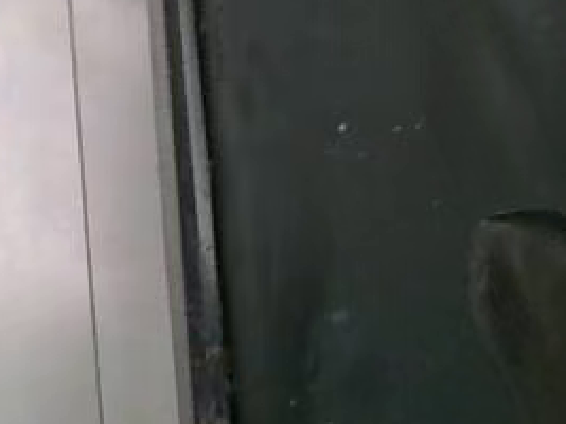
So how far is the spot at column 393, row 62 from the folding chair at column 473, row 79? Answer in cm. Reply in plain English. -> The distance is about 2.9 centimeters.
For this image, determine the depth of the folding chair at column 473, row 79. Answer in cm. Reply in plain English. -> Somewhere near 30.3 centimeters.
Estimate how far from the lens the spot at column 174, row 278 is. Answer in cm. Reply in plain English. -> The spot at column 174, row 278 sits about 29.6 centimeters away.
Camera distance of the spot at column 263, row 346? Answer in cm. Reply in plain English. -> It's 28.1 centimeters away.
